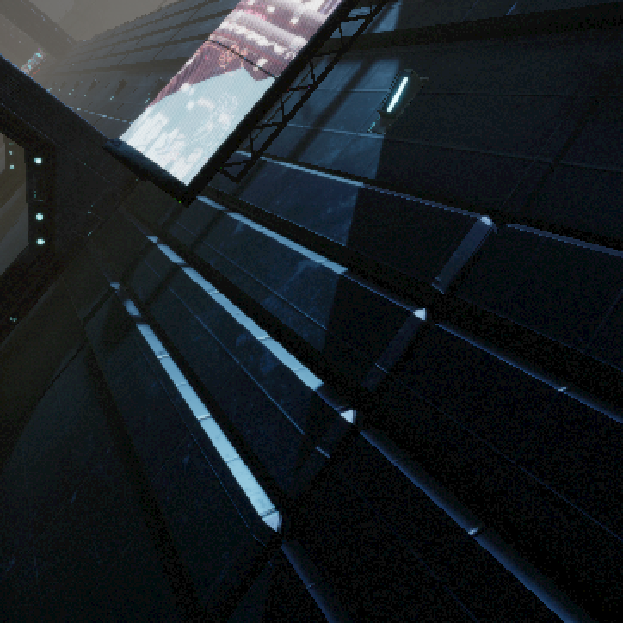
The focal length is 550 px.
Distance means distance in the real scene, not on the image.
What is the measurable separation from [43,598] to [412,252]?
498cm

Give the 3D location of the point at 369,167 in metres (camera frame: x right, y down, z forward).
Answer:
(0.69, -1.69, 6.28)

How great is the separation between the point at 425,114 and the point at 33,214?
8104mm

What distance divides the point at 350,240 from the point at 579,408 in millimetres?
2942

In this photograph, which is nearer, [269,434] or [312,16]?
[269,434]

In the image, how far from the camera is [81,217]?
1117 centimetres

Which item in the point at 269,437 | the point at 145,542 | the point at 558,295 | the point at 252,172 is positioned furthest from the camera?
the point at 252,172

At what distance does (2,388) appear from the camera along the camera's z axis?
10636 mm

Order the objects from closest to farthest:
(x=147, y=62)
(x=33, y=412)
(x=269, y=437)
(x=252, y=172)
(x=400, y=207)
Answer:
(x=269, y=437) < (x=400, y=207) < (x=252, y=172) < (x=33, y=412) < (x=147, y=62)

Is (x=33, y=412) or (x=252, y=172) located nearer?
(x=252, y=172)

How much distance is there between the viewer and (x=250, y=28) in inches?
517

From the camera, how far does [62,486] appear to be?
7148mm

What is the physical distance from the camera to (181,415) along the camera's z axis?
578 centimetres

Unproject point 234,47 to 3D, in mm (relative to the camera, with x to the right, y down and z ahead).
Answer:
(-1737, -6180, 12735)

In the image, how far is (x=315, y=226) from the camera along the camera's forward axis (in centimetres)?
596

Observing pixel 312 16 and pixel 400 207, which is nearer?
pixel 400 207

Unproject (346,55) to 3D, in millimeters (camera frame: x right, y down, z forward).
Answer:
(582, -4142, 8582)

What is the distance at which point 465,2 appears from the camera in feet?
21.0

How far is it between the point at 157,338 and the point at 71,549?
2377 millimetres

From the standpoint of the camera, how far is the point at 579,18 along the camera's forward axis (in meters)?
4.83

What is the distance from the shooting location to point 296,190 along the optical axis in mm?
6722

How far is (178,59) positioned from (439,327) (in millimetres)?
15406

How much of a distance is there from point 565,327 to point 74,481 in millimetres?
5931
